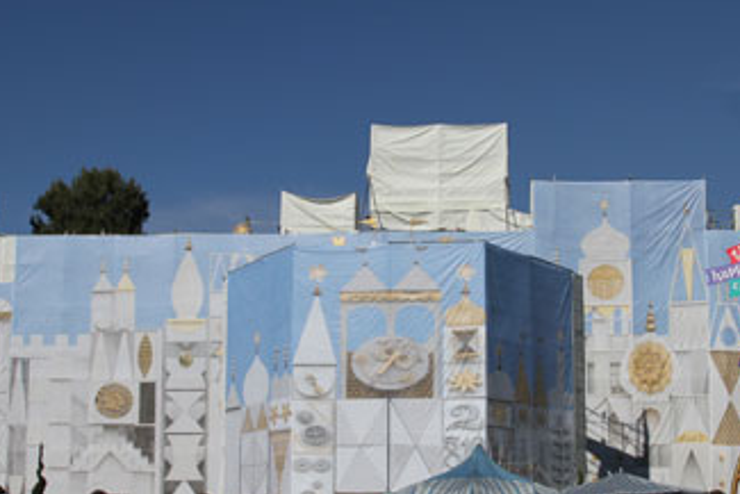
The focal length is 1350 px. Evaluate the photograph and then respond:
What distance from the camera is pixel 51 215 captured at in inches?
3104

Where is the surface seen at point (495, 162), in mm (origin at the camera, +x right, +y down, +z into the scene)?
(4984, -3344, 53630)

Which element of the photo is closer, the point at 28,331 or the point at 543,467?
the point at 543,467

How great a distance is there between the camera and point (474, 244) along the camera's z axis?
41505mm

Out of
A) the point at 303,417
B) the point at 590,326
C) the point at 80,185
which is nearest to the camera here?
the point at 303,417

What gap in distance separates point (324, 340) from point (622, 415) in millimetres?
12857

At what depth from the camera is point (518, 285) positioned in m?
42.9

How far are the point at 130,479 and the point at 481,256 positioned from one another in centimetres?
1617

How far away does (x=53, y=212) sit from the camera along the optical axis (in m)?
78.7

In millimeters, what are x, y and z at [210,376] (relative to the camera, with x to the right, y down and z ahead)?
(-5774, 4713, 49016)

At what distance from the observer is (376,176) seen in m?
54.2

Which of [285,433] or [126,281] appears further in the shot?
[126,281]

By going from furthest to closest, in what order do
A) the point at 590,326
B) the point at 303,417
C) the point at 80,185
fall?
the point at 80,185
the point at 590,326
the point at 303,417

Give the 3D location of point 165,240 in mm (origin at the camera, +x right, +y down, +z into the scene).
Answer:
(-7608, -245, 50453)

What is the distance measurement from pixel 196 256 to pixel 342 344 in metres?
11.2

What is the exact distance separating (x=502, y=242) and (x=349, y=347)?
10.9 meters

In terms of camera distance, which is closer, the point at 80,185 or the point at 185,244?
the point at 185,244

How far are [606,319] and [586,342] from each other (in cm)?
111

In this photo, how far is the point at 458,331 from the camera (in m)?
41.1

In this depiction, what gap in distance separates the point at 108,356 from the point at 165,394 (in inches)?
103

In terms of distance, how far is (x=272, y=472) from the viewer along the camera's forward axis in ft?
135

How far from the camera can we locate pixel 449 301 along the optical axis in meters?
41.4

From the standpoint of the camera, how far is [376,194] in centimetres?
5436
